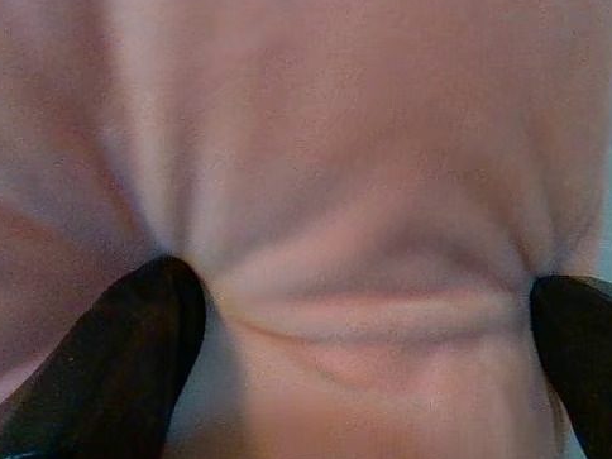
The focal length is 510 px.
<question>Between the surface at (428, 67) and the surface at (529, 248), how far is it?
1. 9 centimeters
2. 4 centimeters</question>
<answer>2.</answer>
<question>what depth is the surface at (244, 252) at
1. 3 centimeters
2. 9 centimeters
3. 5 centimeters</question>
<answer>2.</answer>
<question>Estimate the camera's range to the surface at (529, 248).
1. 10 centimeters
2. 2 centimeters
3. 5 centimeters
4. 1 centimeter</question>
<answer>1.</answer>
<question>what's the real distance the surface at (517, 205) to the surface at (244, 252)
1. 3 centimeters
2. 2 centimeters
3. 5 centimeters</question>
<answer>3.</answer>
<question>What distance is the surface at (517, 205) from the camera at?
1. 14 centimeters
2. 6 centimeters
3. 9 centimeters</question>
<answer>3.</answer>
<question>So how far away from us is the surface at (282, 320) in this picture?
1. 9 centimeters
2. 19 centimeters
3. 13 centimeters
4. 6 centimeters</question>
<answer>1.</answer>
<question>Estimate the camera's range to the surface at (428, 67).
1. 8 centimeters
2. 3 centimeters
3. 12 centimeters
4. 5 centimeters</question>
<answer>1.</answer>
